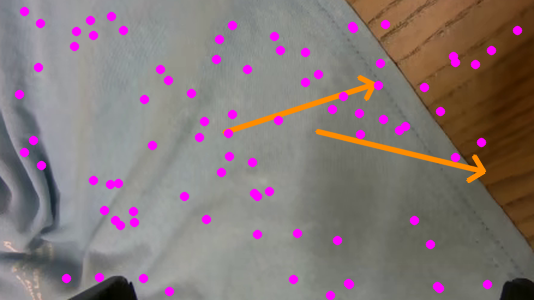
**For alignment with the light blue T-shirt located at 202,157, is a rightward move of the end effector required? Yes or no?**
No.

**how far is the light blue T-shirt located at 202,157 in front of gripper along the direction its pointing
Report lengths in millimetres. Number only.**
107

